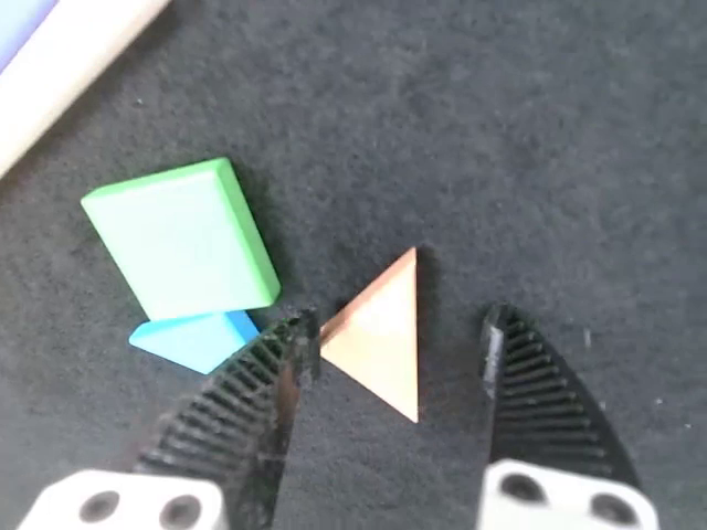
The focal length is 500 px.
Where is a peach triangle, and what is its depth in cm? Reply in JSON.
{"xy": [381, 331], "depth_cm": 12.0}
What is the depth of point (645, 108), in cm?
9.0
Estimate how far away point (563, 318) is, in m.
0.115
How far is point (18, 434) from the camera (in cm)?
18.7
